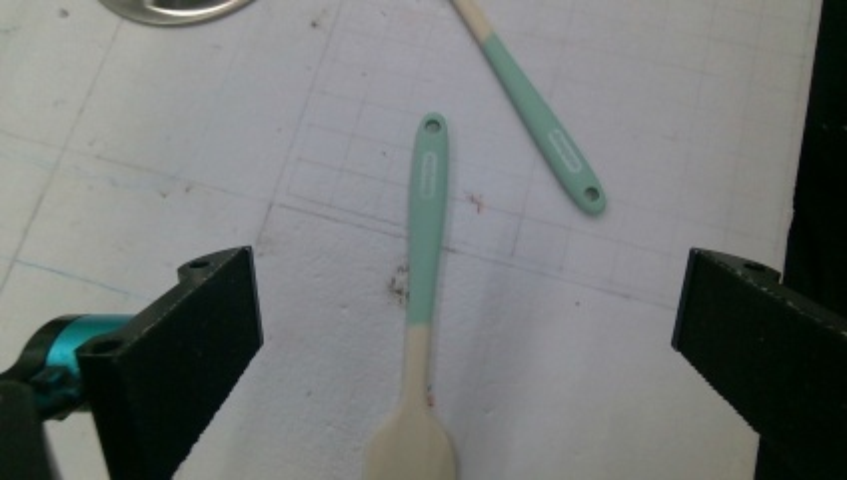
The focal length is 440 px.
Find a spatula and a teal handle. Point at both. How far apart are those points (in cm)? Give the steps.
Spatula: pixel (410, 451), depth ≈ 19.7 cm
Teal handle: pixel (556, 145), depth ≈ 21.4 cm
Gap across the image ≈ 16.0 cm
Depth gap = 21.4 − 19.7 = 1.7 cm
Straight-line distance = √(gap across the image² + depth gap²) = √(16.0² + 1.7²) = 16.1 cm
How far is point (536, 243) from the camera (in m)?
0.21
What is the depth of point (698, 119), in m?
0.22
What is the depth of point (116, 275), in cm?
22.2
